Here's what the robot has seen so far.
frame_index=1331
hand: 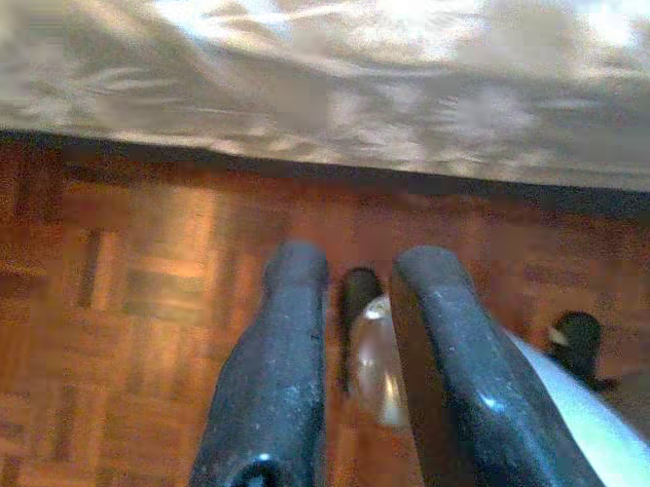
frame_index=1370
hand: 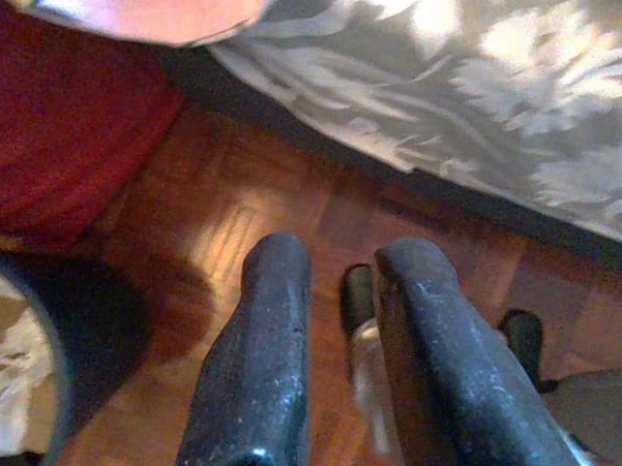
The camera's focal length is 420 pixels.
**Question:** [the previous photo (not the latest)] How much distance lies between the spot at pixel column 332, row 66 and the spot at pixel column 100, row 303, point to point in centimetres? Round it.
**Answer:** 59cm

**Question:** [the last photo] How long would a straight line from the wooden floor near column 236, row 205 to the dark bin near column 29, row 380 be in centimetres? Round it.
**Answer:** 35cm

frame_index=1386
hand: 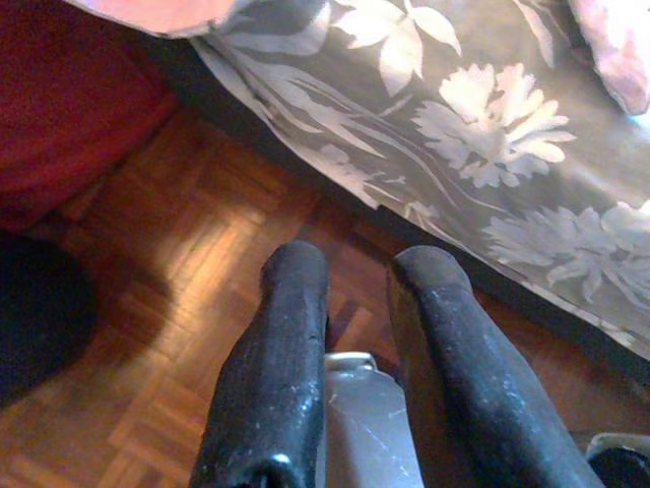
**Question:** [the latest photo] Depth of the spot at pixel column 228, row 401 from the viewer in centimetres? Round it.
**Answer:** 6cm

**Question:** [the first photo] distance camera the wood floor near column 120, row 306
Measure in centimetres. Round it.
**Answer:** 68cm

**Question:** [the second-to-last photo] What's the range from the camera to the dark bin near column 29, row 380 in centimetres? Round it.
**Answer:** 48cm

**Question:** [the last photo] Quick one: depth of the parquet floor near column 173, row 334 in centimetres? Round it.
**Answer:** 63cm

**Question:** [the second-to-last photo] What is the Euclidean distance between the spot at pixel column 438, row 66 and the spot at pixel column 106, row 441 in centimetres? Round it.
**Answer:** 70cm

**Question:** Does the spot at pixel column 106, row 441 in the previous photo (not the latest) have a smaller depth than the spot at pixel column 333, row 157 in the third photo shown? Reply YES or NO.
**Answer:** NO

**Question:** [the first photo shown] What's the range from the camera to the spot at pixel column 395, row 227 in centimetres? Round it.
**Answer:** 65cm

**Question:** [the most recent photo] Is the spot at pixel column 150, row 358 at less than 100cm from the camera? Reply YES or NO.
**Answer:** YES

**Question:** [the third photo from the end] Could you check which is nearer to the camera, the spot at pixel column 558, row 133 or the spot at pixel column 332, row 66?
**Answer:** the spot at pixel column 332, row 66

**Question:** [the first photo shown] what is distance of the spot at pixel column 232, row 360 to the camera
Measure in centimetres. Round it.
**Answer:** 7cm

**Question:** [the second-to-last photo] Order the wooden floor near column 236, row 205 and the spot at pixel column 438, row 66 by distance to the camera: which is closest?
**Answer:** the spot at pixel column 438, row 66

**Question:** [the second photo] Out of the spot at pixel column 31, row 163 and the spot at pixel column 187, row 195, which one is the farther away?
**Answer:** the spot at pixel column 187, row 195

